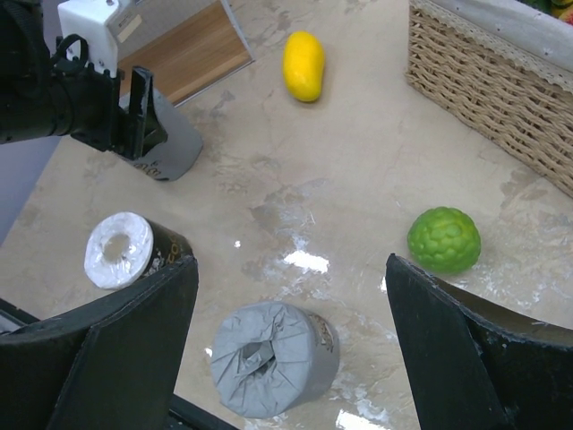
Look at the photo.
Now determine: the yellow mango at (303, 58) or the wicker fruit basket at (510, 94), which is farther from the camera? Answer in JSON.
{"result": "yellow mango"}
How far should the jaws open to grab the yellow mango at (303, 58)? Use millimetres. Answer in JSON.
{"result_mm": 61}
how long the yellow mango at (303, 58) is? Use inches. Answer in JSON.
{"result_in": 4.3}
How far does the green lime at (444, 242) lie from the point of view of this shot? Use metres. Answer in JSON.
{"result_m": 0.357}
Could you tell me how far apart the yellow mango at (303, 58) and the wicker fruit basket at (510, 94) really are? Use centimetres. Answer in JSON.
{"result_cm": 28.4}
